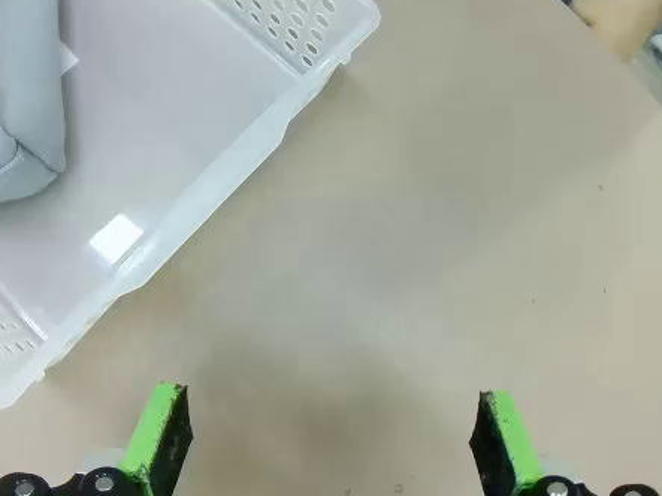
camera to the surface at (111, 147) distance pls
Answer in centimetres. Roughly is fine. Just the number.
Answer:
25
Let me know the depth of the surface at (62, 12). Answer in centimetres. Roughly is fine. Just the number.
Answer:
26
What is the Euclidean distance between the surface at (583, 345) and the surface at (62, 12), in centimetres? Roughly is fine. Just the number.
Answer:
35
Distance from the surface at (475, 299) to the surface at (111, 147), in centimetres? Roughly is fine. Just the number.
Answer:
20
How far from the camera would you say the surface at (316, 392) is, in centimetres? Roughly is fine. Just the number.
Answer:
25
Report the depth value at the surface at (583, 345). Answer in centimetres. Roughly is fine. Just the number.
Answer:
28
Is the surface at (209, 6) nearer than 50cm to the camera or not?
Answer:
yes
